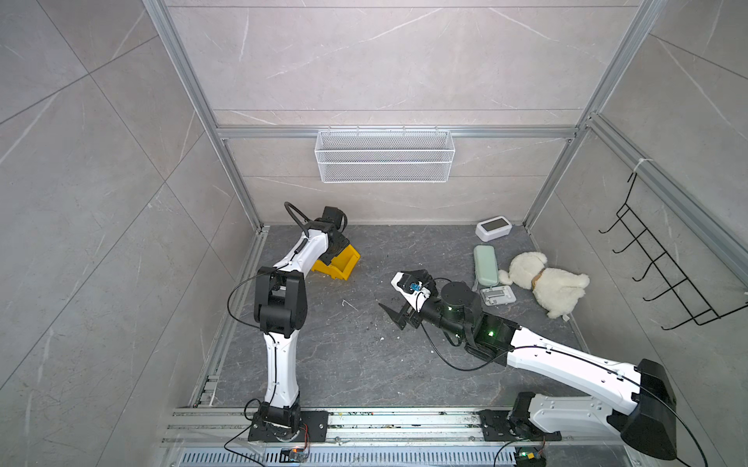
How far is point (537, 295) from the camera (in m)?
0.960
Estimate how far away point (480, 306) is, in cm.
53.6
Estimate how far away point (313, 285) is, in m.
1.044
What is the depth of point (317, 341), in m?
0.904
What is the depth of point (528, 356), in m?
0.491
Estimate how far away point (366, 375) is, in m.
0.839
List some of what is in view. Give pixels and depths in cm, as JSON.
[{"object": "white plush toy dog", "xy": [558, 291], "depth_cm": 91.9}, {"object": "mint green case", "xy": [486, 263], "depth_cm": 106.2}, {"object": "white box with grey screen", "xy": [491, 228], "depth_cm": 116.0}]
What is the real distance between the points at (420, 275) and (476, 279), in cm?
45.2
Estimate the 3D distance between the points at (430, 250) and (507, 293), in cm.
32.3
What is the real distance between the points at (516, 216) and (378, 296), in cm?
72.8
